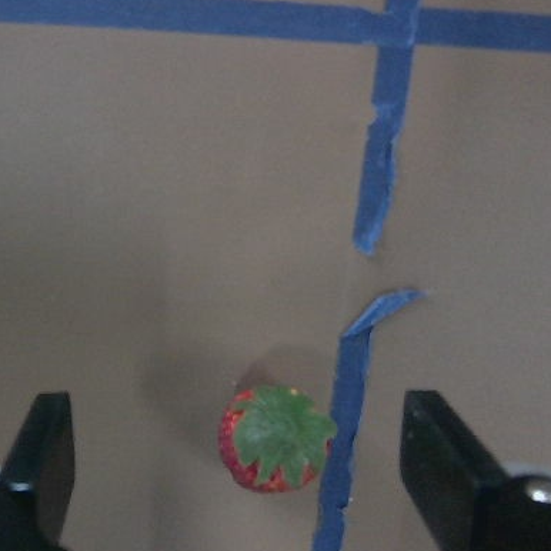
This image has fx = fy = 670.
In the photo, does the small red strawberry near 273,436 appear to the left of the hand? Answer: No.
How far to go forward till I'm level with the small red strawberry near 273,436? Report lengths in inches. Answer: About 0.6 inches, forward only.
